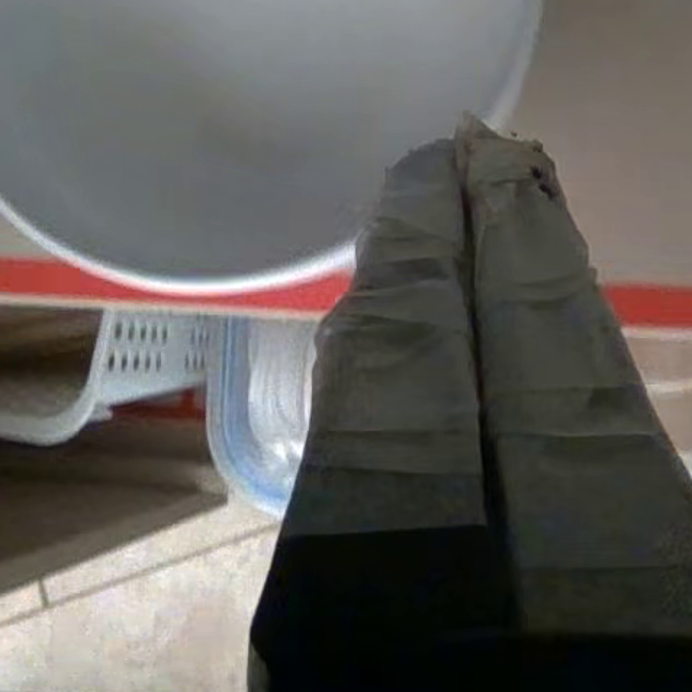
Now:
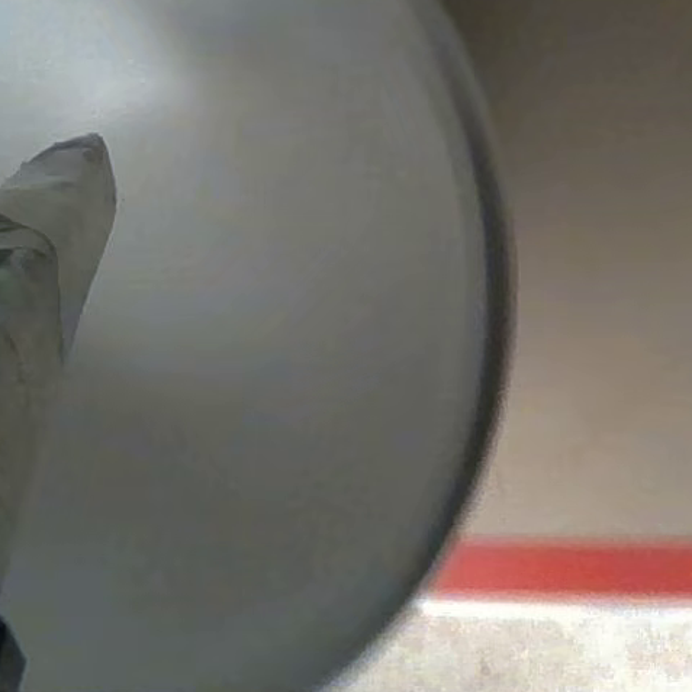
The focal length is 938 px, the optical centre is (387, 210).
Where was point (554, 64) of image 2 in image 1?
out of view
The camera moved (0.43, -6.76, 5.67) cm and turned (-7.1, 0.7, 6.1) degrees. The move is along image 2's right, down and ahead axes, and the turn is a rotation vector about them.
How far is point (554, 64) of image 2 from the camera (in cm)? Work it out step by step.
Same point in image 1: out of view, so can't triangulate
Estimated depth ~ 16.1 cm
